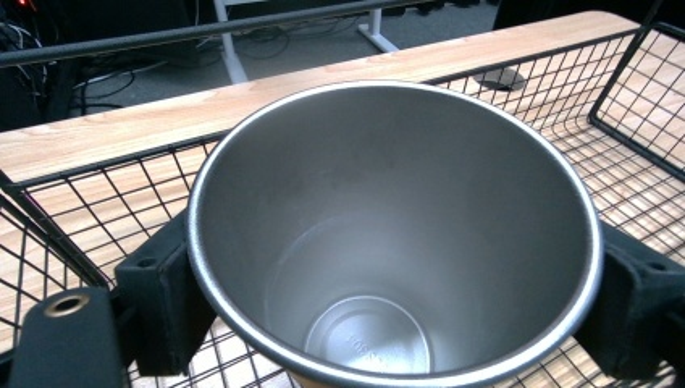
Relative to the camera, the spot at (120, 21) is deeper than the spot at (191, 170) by 43.2 in.
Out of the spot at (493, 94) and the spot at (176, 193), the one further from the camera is the spot at (493, 94).
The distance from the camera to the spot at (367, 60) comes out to 13.7 in.
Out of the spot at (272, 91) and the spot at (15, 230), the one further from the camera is the spot at (272, 91).
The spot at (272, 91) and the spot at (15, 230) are 7.9 in apart.
